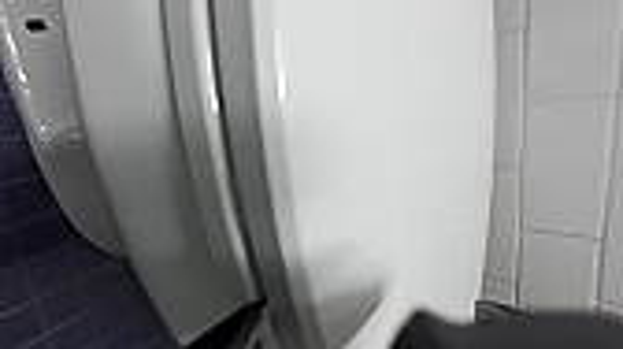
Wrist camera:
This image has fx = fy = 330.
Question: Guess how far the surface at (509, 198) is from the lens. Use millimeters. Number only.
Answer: 430

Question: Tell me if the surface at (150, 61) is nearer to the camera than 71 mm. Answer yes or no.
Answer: No

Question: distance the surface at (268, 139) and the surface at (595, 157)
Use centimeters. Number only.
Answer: 43

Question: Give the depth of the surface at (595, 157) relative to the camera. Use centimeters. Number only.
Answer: 37

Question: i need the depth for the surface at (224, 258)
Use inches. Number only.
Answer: 5

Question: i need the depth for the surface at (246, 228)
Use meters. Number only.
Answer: 0.11

